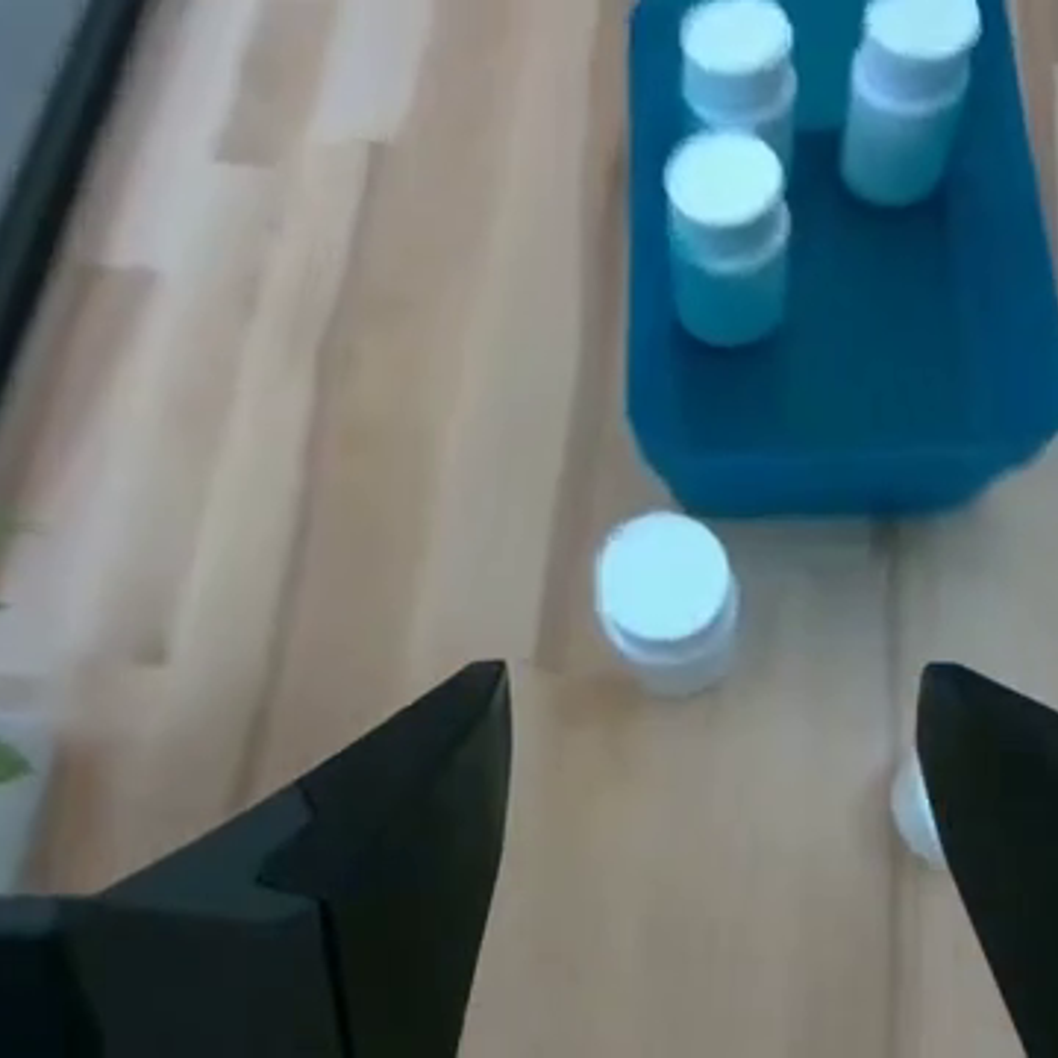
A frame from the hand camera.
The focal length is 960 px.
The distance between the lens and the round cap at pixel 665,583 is 0.252 m.
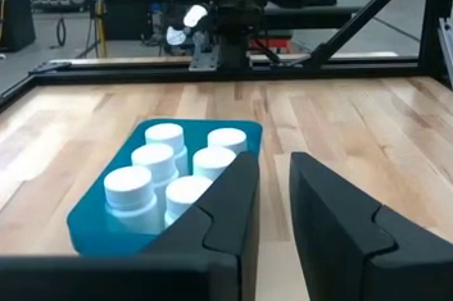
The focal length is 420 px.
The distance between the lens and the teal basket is 0.303 m.
